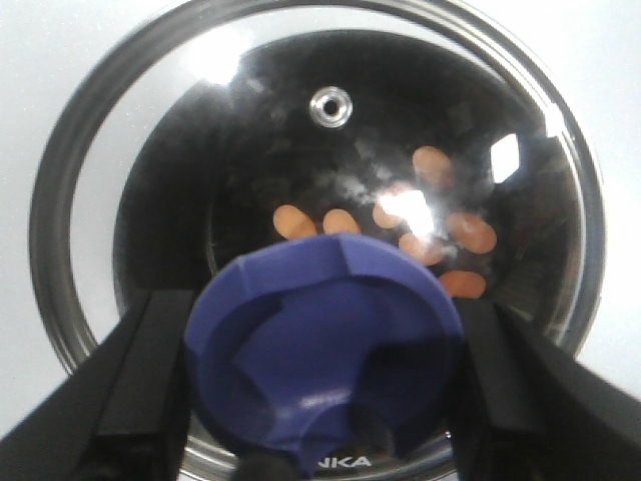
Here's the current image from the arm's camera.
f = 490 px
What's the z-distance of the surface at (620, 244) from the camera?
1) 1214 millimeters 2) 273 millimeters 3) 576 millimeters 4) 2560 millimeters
2) 273 millimeters
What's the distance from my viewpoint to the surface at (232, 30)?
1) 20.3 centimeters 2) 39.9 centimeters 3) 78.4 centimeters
1) 20.3 centimeters
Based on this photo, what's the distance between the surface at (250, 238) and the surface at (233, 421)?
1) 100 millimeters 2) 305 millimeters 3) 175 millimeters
3) 175 millimeters
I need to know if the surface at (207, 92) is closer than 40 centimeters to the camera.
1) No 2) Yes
2) Yes
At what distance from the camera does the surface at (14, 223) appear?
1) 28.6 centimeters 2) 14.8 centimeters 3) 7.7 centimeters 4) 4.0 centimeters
1) 28.6 centimeters
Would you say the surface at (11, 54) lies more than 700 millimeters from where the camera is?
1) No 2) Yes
1) No
